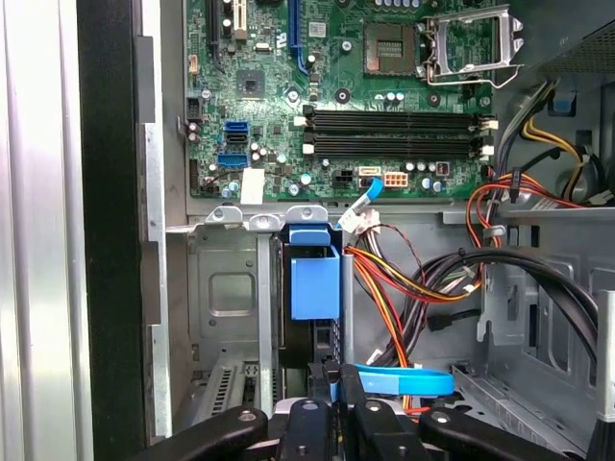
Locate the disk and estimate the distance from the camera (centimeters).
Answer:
[308, 331], 16.5 centimeters

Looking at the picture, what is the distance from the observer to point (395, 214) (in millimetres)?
316

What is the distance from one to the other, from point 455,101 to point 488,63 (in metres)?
0.04

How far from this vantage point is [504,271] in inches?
10.74

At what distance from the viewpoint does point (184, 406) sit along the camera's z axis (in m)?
0.24

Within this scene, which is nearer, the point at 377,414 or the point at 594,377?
the point at 377,414

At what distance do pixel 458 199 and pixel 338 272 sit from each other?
0.20 metres

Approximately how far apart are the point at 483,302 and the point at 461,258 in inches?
1.38

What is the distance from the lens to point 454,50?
0.992 feet

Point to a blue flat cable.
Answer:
(404, 381)

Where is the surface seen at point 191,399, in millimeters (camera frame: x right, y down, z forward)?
(-78, 111, 256)

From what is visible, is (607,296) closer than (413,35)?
Yes

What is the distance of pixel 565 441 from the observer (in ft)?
0.73

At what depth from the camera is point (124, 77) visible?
0.439ft

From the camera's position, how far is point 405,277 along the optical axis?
24.8cm

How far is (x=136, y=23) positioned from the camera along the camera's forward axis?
13.6 centimetres

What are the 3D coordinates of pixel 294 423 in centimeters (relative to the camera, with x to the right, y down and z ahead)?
(-0.3, 5.0, 10.0)

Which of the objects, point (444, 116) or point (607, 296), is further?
point (444, 116)

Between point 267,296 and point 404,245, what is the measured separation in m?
0.19
